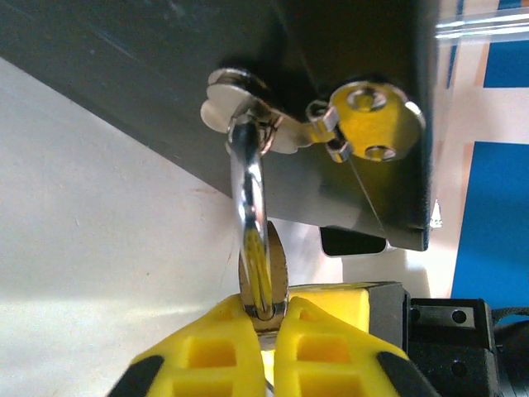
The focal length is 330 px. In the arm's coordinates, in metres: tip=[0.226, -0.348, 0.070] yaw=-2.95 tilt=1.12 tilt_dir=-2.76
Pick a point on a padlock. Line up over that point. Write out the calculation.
Padlock: at (278, 269)
Spot straight below the gripper: (145, 277)
Error right in the picture: about 0.000 m
Error up in the picture: about 0.016 m
Picture right, in the arm's axes = (cos(yaw), sin(yaw)) = (cos(-2.95), sin(-2.95)) = (-0.982, -0.190)
Picture up, in the arm's axes = (-sin(yaw), cos(yaw)) = (0.190, -0.982)
Move = error right * picture right + error up * picture up = 0.000 * (-0.982, -0.190) + 0.016 * (0.190, -0.982) = (0.003, -0.016) m
Goal = tip + move = (0.226, -0.348) + (0.003, -0.016) = (0.229, -0.364) m
Length of the move = sqrt(0.003^2 + (-0.016)^2) = 0.016 m
Lined up before moving (within 0.02 m)? 0.016 < 0.02, so yes
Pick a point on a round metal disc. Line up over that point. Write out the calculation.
Round metal disc: at (374, 120)
Spot straight below the gripper: (145, 277)
Error right in the picture: about -0.014 m (as if seen from straight overhead; perspective puts the point's pixel right of the landing spot)
Error up in the picture: about 0.057 m
Picture right, in the arm's axes = (cos(yaw), sin(yaw)) = (cos(-2.95), sin(-2.95)) = (-0.982, -0.190)
Picture up, in the arm's axes = (-sin(yaw), cos(yaw)) = (0.190, -0.982)
Move = error right * picture right + error up * picture up = -0.014 * (-0.982, -0.190) + 0.057 * (0.190, -0.982) = (0.025, -0.053) m
Goal = tip + move = (0.226, -0.348) + (0.025, -0.053) = (0.251, -0.401) m
Length of the move = sqrt(0.025^2 + (-0.053)^2) = 0.059 m
Lined up before moving (within 0.02 m)? 0.059 >= 0.02, so no
